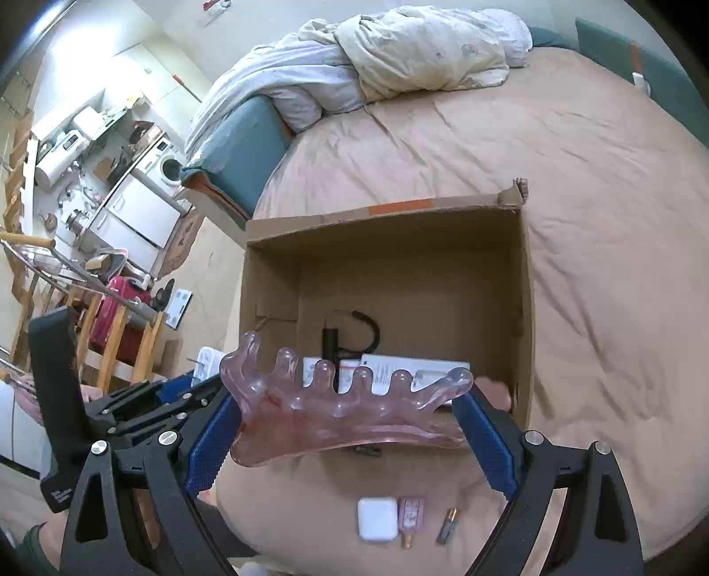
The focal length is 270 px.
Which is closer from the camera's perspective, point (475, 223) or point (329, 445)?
point (329, 445)

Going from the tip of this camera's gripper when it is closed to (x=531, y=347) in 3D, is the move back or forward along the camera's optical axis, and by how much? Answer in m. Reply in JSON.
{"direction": "forward", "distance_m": 0.033}

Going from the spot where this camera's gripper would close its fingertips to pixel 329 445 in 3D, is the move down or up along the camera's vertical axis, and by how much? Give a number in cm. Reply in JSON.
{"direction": "down", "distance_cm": 1.9}

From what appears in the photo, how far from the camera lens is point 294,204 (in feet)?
1.833

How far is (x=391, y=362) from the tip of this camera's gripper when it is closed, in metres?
0.167

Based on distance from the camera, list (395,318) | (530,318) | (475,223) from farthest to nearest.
(395,318) > (475,223) > (530,318)

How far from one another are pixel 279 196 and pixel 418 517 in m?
0.661

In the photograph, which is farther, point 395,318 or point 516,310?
point 395,318

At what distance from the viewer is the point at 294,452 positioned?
10.1cm

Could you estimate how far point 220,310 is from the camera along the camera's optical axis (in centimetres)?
129.3

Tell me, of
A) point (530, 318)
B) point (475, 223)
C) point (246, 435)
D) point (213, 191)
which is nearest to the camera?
point (246, 435)

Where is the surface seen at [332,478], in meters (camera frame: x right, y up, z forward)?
(-0.023, -0.204, 0.278)

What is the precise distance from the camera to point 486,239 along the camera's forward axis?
9.65 inches

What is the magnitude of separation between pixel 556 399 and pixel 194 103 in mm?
3787

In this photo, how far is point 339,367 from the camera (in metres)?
0.317

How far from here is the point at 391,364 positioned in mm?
288

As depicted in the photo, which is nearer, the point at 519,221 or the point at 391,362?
the point at 519,221

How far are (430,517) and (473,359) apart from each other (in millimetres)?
179

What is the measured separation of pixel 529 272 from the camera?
0.547 ft

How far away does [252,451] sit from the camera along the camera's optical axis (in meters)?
0.101

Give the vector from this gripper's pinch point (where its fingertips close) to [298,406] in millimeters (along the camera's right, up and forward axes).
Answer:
(-22, -2, -31)

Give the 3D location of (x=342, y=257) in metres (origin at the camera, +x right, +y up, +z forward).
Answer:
(-0.012, 0.062, 0.341)

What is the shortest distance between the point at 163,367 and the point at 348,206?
1528mm

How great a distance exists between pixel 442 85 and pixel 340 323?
0.787 m

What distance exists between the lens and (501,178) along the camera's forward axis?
369 millimetres

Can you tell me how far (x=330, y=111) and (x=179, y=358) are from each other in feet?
4.665

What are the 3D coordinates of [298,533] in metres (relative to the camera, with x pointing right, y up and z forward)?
(-0.070, -0.290, 0.254)
